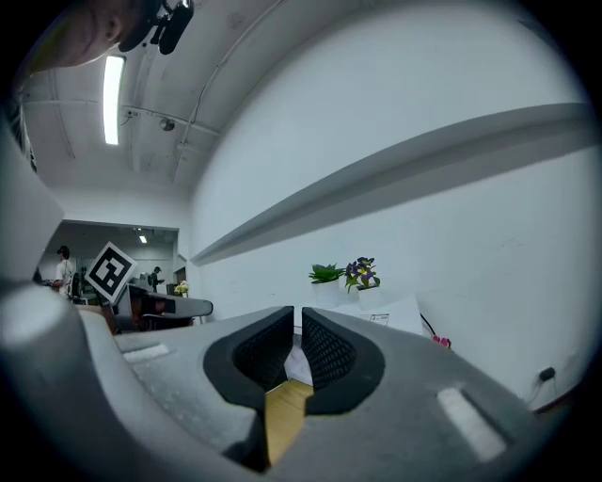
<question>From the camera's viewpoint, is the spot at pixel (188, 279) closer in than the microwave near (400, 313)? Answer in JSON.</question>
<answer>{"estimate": false}</answer>
